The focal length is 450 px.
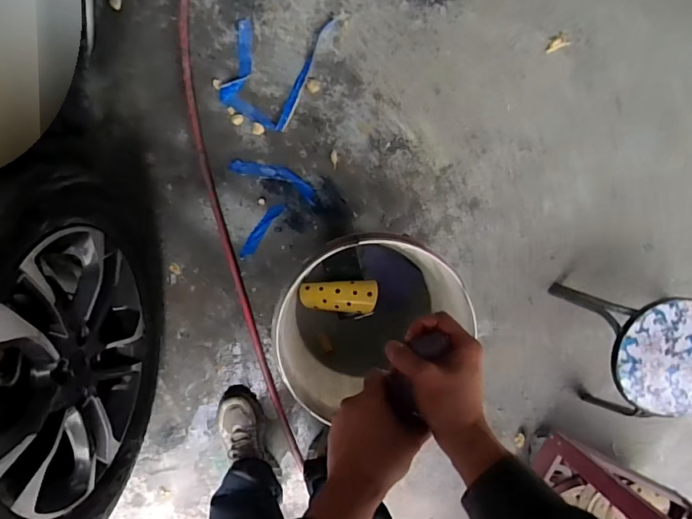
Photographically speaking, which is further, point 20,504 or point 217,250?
point 217,250

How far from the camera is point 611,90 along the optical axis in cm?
97.4

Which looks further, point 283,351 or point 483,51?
point 483,51

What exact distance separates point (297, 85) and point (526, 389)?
838mm

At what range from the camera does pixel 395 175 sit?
990mm

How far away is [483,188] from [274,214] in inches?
17.75

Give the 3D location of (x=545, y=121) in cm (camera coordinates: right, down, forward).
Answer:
(42.2, -28.8, 99.9)

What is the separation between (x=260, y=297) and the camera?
1010 millimetres

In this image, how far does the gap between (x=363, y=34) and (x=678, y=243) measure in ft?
2.850

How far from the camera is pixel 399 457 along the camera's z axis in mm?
393

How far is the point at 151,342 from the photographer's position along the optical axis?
37.58 inches

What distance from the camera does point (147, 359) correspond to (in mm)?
947

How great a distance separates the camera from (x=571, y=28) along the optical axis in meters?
0.973

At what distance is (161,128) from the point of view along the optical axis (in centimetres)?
95.8

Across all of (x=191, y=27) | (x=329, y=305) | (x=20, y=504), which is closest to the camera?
(x=20, y=504)

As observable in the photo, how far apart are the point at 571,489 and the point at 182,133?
3.604 feet

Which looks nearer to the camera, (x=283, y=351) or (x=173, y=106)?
(x=283, y=351)

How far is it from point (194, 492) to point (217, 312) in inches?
17.15

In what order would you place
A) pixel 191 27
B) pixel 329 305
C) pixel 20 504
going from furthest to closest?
pixel 191 27
pixel 329 305
pixel 20 504

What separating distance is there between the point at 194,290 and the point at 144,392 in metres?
0.235

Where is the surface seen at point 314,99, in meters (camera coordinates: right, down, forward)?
(-0.066, -0.328, 0.971)

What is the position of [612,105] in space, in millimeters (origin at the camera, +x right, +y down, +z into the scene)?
(553, -314, 982)

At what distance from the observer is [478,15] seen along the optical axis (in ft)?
3.150
